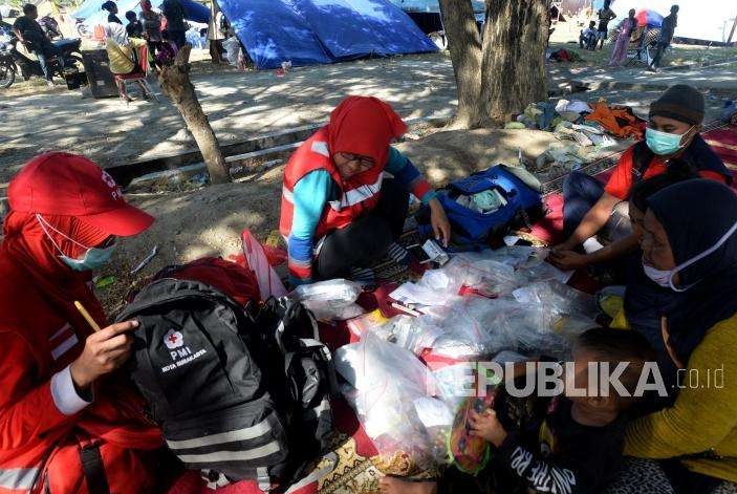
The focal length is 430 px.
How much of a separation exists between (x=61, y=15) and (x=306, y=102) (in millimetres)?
25390

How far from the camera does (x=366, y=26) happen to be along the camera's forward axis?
15125 mm

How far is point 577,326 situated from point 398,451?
120 centimetres

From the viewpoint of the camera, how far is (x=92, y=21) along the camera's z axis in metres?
25.0

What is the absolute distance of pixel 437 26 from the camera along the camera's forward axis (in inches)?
714

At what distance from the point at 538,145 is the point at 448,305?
3461 millimetres

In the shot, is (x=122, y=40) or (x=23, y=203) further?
(x=122, y=40)

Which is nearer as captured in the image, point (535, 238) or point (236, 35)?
point (535, 238)

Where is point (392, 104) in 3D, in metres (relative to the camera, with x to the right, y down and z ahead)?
(0.49, -2.88, 8.56)

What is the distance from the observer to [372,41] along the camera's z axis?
586 inches

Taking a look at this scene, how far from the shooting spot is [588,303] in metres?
2.57

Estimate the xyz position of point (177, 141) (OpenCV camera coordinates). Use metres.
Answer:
(-2.80, -1.55, 6.23)

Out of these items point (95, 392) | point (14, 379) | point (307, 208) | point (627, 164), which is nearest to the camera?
point (14, 379)

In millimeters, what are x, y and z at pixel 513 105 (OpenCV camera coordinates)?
(2071, -2027, 6084)

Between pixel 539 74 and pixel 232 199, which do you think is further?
pixel 539 74

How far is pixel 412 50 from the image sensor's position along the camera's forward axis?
51.2 feet

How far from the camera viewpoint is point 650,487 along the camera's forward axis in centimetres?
142

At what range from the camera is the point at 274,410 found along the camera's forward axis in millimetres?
1558

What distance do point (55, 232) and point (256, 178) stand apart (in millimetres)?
3844

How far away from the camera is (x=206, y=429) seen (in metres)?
1.56

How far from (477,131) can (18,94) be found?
410 inches

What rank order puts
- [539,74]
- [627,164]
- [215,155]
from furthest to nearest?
[539,74]
[215,155]
[627,164]

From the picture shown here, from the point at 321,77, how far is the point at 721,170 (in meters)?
10.4
